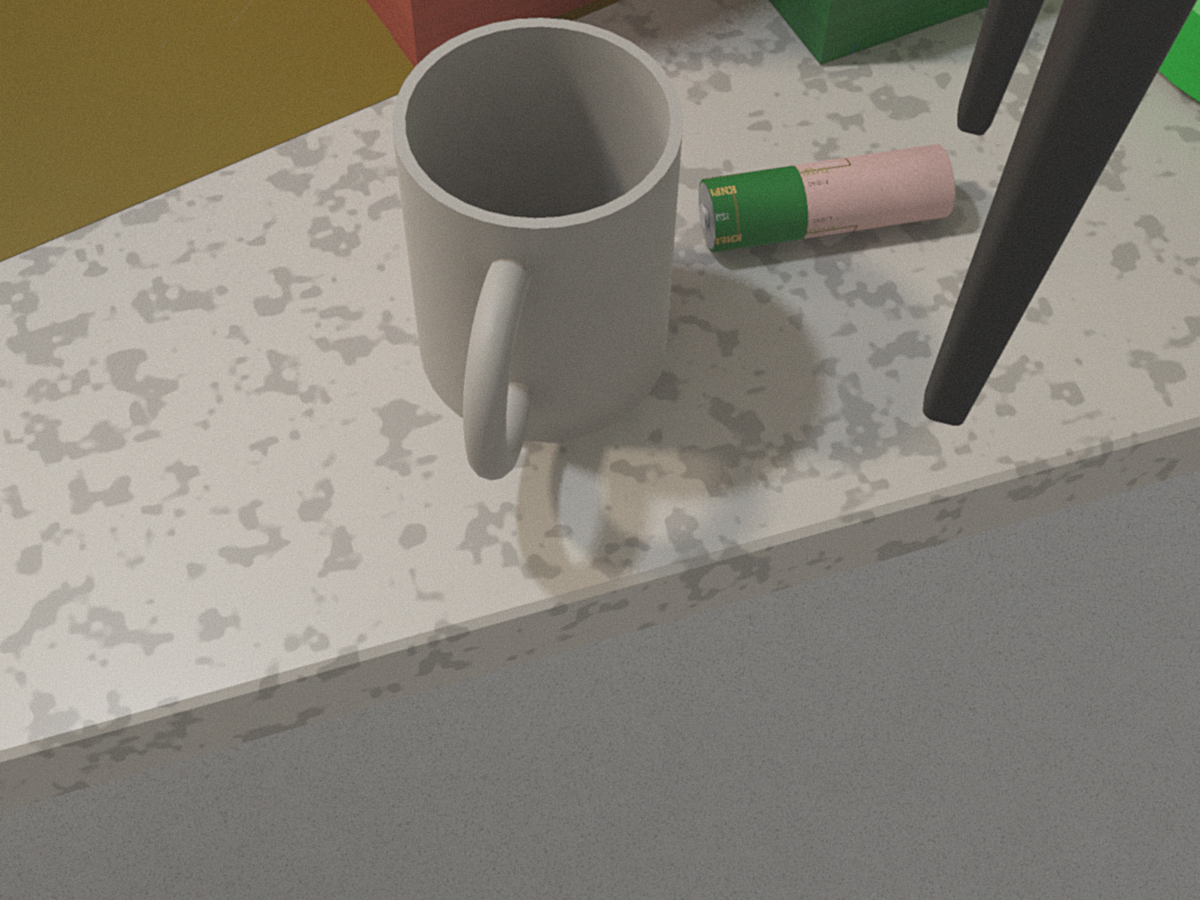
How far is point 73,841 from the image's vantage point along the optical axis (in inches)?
51.21

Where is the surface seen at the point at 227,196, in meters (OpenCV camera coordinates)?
(-0.109, -0.074, 0.493)

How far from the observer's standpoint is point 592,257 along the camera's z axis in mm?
389

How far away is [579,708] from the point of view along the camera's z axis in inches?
53.88

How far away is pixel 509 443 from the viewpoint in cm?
41.1

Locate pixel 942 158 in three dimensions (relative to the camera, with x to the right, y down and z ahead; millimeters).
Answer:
(97, -82, 477)

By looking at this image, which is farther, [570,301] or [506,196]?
[506,196]

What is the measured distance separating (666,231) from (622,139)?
0.129 ft

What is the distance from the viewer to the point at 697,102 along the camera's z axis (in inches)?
20.37

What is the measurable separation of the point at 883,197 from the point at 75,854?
1.03m

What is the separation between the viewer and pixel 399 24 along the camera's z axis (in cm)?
51.8

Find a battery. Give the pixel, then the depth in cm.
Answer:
(826, 197), 47.1 cm

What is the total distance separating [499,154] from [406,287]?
0.170 ft

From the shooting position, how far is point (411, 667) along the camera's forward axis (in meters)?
0.42

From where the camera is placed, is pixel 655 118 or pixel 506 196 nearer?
pixel 655 118

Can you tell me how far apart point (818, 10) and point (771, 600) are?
37.49 inches

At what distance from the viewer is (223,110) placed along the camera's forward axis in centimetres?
51.2

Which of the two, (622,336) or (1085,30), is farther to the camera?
(622,336)
